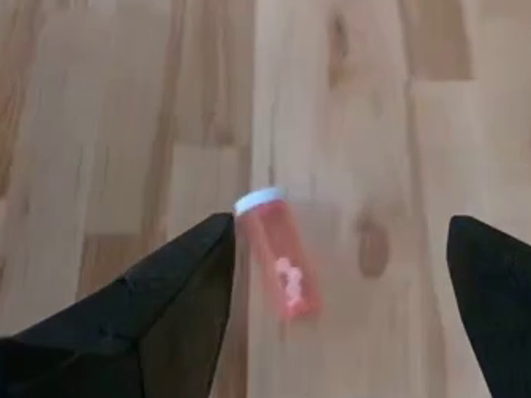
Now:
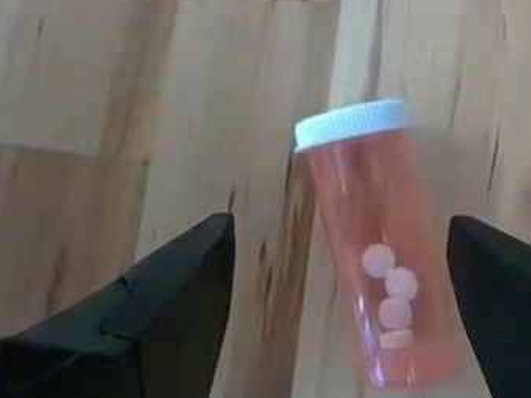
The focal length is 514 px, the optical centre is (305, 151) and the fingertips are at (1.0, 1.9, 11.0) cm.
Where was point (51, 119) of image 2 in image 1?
[115, 219]
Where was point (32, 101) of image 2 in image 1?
[104, 211]
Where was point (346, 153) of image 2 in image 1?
[262, 214]
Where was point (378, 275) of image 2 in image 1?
[284, 271]
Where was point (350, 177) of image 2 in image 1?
[265, 225]
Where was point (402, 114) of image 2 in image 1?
[286, 192]
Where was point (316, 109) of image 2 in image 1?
[245, 194]
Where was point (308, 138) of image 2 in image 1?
[242, 208]
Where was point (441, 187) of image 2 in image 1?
[309, 227]
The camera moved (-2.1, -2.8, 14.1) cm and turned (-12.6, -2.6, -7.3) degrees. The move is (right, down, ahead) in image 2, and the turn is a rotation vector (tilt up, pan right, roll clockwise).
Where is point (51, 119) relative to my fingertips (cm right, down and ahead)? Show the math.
Same point in image 1: (115, 219)
Lens distortion: small
With the camera's turn undone = (115, 219) rotated by (12.6, 2.6, 7.3) degrees = (141, 83)
Disparity in x = 141 - 51 = 90 px
Pixels from centre = 141 - 305 = -164 px
Depth = (focal length × move right - pixels from centre × move ahead) / disparity = (514 × (-2.1) - (-164) × 14.1) / 90 = (-1079.4 - (-2312.4)) / 90 = 1233 / 90 = 13.7 cm
Right of the camera = (x - centre x) × depth / focal length = (51 - 305) × 13.7 / 514 = -6.8 cm
Down from the camera = (y - centre y) × depth / focal length = (119 - 151) × 13.7 / 514 = -0.9 cm
From the fingertips = (right, down, depth) - fingertips = (-6.8, -0.9, 13.7) - (1.0, 1.9, 11.0) = (-7.8, -2.8, 2.7) cm
If I closed now, would that point be between the fingertips? no
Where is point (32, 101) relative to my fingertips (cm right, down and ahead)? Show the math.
Same point in image 1: (104, 211)
Lens distortion: small
With the camera's turn undone = (104, 211) rotated by (12.6, 2.6, 7.3) degrees = (131, 73)
Disparity in x = 131 - 32 = 99 px
Pixels from centre = 131 - 305 = -174 px
Depth = (focal length × move right - pixels from centre × move ahead) / disparity = (514 × (-2.1) - (-174) × 14.1) / 99 = (-1079.4 - (-2453.4)) / 99 = 1374 / 99 = 13.9 cm
Right of the camera = (x - centre x) × depth / focal length = (32 - 305) × 13.9 / 514 = -7.4 cm
Down from the camera = (y - centre y) × depth / focal length = (101 - 151) × 13.9 / 514 = -1.4 cm
From the fingertips = (right, down, depth) - fingertips = (-7.4, -1.4, 13.9) - (1.0, 1.9, 11.0) = (-8.4, -3.3, 2.9) cm
If I closed now, would that point be between the fingertips? no
